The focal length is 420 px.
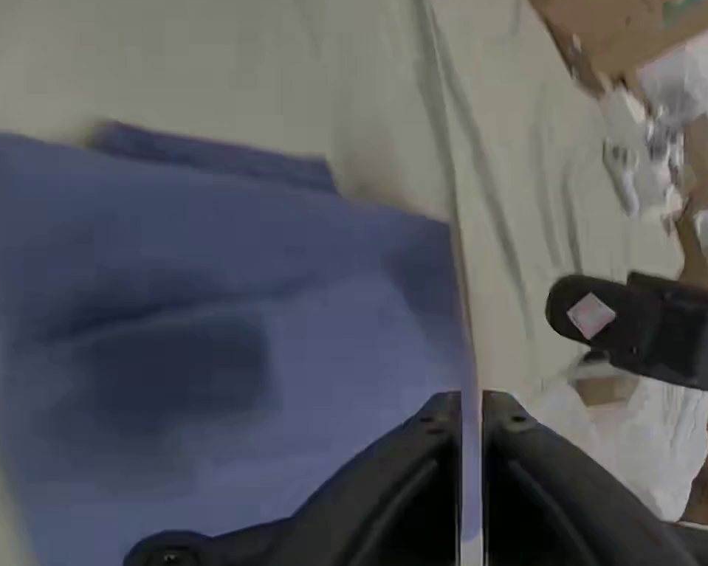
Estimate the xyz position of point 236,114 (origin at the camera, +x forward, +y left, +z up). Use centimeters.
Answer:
(21.8, 6.9, 8.9)

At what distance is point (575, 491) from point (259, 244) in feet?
0.564

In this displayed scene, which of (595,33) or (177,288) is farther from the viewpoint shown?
(595,33)

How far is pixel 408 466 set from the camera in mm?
79

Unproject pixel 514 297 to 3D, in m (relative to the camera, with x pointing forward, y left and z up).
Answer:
(0.328, -0.131, -0.014)

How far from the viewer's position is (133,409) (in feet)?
0.506

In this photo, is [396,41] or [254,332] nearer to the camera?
[254,332]

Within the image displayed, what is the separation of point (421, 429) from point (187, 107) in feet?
0.633

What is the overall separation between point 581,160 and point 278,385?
0.551 metres

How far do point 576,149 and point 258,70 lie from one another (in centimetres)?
49.6

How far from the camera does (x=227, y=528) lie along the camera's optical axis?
0.544 ft

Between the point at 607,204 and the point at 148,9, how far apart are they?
63.1cm

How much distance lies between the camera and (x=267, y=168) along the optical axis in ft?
0.732

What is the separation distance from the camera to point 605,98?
721mm

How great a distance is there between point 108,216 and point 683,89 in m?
1.519

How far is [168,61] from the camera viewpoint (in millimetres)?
197

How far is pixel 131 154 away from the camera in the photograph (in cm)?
17.6

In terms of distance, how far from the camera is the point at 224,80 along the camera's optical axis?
21.7 cm

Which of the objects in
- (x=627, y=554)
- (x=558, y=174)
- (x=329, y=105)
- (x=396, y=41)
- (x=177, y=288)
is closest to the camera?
(x=627, y=554)

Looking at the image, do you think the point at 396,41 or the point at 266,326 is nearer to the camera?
the point at 266,326

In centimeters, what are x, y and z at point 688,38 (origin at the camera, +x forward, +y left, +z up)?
(73.5, -86.9, 65.7)

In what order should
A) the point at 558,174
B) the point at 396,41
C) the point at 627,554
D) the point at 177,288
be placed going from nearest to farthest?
the point at 627,554, the point at 177,288, the point at 396,41, the point at 558,174

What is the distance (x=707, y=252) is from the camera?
3.166ft
